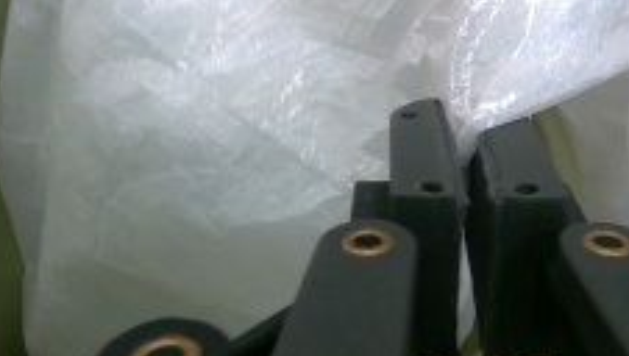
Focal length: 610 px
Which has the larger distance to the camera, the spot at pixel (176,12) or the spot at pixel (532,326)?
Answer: The spot at pixel (176,12).
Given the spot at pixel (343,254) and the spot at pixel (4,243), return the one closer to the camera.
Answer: The spot at pixel (343,254).
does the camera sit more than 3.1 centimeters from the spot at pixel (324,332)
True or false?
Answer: True.
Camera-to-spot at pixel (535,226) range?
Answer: ~7.8 centimeters.
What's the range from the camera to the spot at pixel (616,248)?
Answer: ~6.9 centimeters.
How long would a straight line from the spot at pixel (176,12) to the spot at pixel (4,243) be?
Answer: ~12.7 centimeters.
